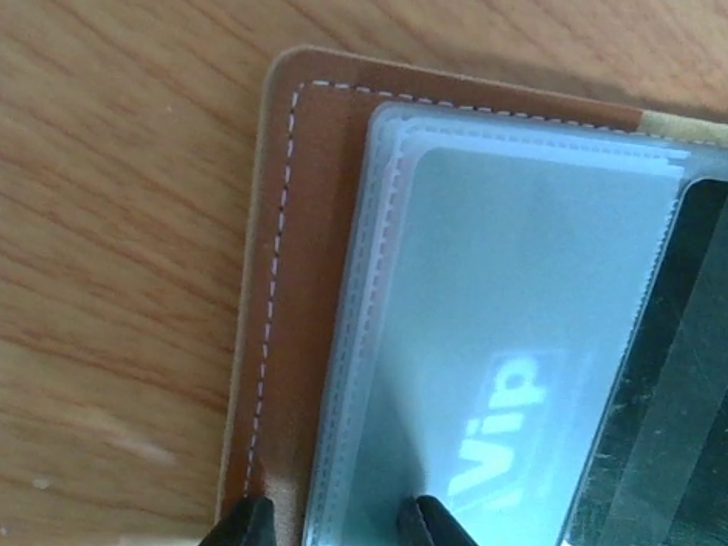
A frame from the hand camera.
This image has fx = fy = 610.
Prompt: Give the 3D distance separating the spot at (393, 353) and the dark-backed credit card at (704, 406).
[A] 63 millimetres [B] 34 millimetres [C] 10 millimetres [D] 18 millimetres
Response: A

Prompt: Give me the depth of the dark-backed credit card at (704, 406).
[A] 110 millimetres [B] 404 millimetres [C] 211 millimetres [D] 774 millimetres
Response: A

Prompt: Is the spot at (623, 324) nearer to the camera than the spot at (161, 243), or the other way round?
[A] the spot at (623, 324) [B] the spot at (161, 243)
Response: B

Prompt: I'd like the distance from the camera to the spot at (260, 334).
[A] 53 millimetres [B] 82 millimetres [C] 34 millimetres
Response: B

